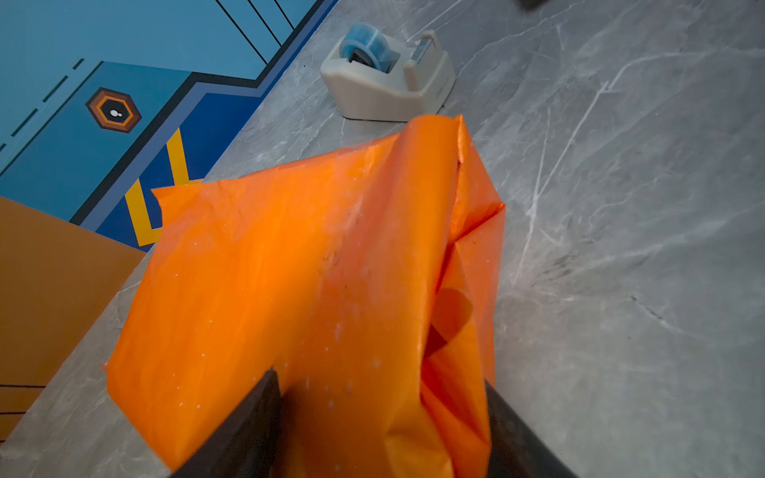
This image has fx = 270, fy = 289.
### Length of the white tape dispenser?
A. 192 mm
B. 123 mm
C. 300 mm
D. 79 mm
B

### Please report the distance between the lens and the white tape dispenser.
A. 224 mm
B. 34 mm
C. 64 mm
D. 120 mm
A

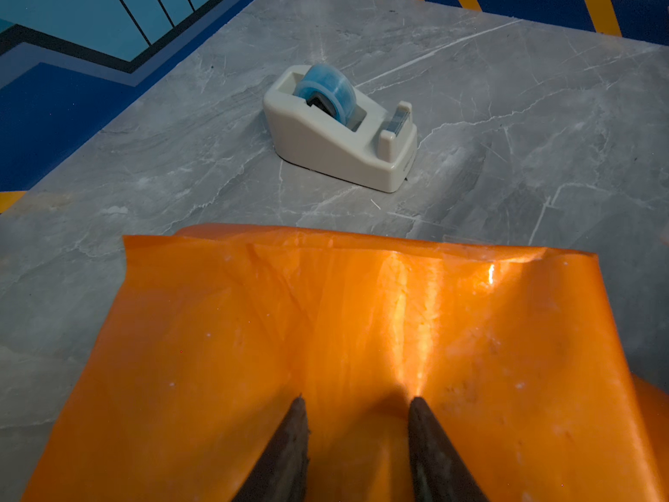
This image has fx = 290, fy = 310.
### Please report the distance between the lens and the white tape dispenser.
A. 68 mm
B. 210 mm
C. 99 mm
D. 145 mm
B

